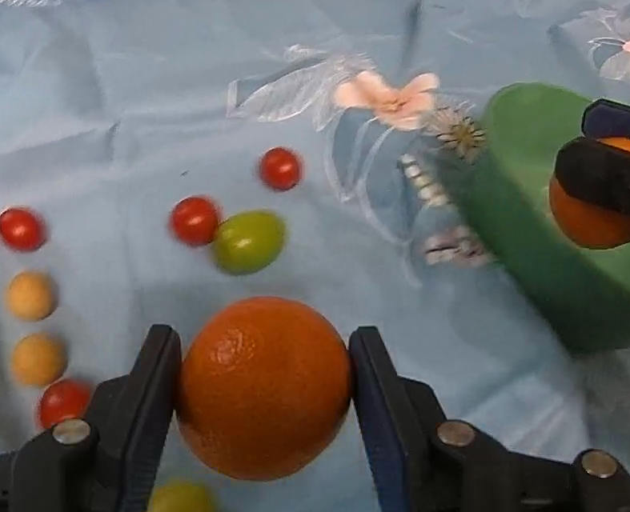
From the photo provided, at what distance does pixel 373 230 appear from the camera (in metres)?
0.314

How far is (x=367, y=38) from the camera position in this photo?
457 millimetres

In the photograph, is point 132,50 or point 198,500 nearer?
point 198,500

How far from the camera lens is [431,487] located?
74mm

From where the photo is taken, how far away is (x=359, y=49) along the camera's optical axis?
432 mm

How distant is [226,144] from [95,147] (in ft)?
0.296

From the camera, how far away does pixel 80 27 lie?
0.388 metres

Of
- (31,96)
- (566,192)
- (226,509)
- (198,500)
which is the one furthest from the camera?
(31,96)

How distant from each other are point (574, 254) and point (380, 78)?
0.834 ft

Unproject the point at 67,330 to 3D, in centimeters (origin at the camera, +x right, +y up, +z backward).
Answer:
(-12.8, -4.1, -23.2)

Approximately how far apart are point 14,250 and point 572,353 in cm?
34.6

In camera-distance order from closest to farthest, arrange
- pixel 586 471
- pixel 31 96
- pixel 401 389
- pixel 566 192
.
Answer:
1. pixel 586 471
2. pixel 401 389
3. pixel 566 192
4. pixel 31 96

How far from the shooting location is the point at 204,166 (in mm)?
320

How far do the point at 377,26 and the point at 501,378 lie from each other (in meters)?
0.387

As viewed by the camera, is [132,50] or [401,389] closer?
[401,389]

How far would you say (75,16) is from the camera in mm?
401

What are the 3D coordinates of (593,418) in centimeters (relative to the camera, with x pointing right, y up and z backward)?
(16.6, -9.8, -24.7)

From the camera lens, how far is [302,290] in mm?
278

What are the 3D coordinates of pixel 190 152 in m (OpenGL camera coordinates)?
(-0.084, 0.070, -0.320)

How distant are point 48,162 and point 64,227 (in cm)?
4.5

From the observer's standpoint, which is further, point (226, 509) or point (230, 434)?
point (226, 509)

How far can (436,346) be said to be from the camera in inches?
10.46

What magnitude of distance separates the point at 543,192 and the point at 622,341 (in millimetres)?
145
